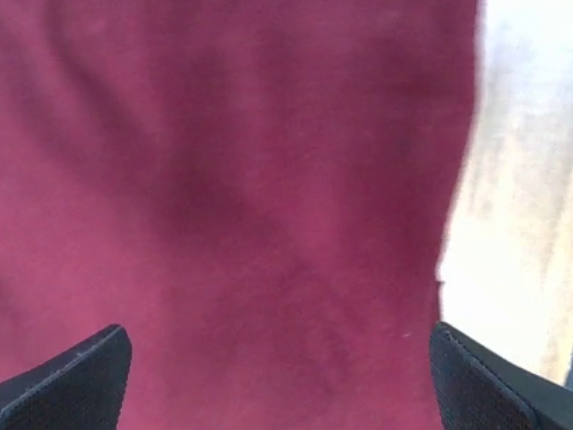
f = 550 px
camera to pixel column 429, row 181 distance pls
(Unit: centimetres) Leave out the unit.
19.2
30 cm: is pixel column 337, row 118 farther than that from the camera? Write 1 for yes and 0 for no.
0
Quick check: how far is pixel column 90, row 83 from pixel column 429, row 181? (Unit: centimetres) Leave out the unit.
12.0
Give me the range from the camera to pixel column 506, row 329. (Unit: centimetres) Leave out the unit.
21.1
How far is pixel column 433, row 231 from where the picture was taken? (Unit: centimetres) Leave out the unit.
19.8
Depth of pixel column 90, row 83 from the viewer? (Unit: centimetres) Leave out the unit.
19.1
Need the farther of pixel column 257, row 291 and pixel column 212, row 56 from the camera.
pixel column 257, row 291
